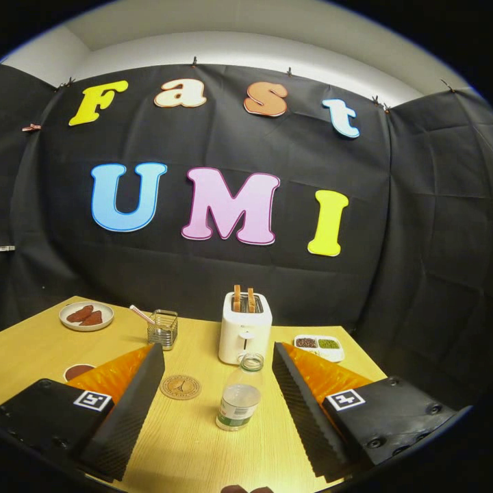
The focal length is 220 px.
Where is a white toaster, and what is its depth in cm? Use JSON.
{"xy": [244, 339], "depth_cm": 48.3}
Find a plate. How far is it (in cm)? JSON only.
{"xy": [74, 307], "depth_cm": 67.1}
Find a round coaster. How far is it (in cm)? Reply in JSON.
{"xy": [180, 385], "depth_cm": 40.2}
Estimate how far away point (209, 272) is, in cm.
81.9
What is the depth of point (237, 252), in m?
0.813
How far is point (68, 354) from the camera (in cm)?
43.1
